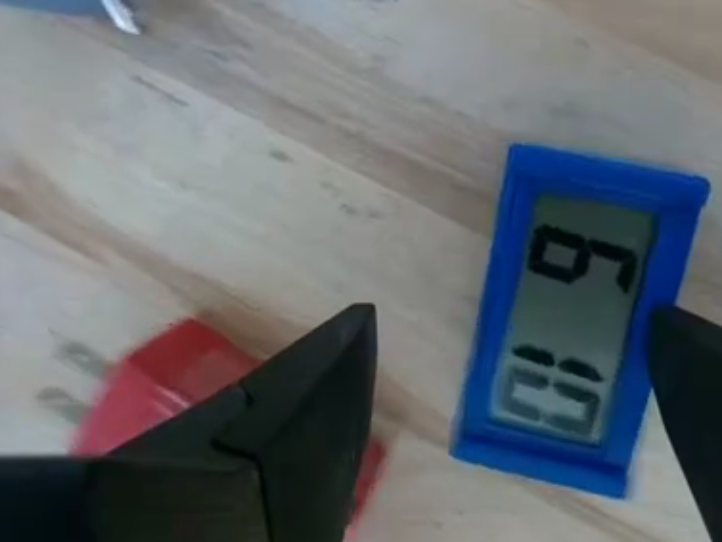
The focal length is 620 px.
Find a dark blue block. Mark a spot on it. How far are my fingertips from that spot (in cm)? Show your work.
Where the fingertips would meet: pixel (510, 325), depth: about 11.0 cm
Dark blue block: pixel (583, 326), depth: about 11.3 cm
Ahead = object depth - fingertip depth = 11.3 - 11.0 = 0.3 cm
Right of the fingertips: about 1.4 cm
Down from the fingertips: about 0.1 cm
Total distance = sqrt(ahead^2 + right^2 + down^2) = sqrt(0.3^2 + 1.4^2 + 0.1^2) = 1.4 cm
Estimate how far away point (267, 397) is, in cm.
7.1
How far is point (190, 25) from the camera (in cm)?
13.0
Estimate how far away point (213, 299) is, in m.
0.140
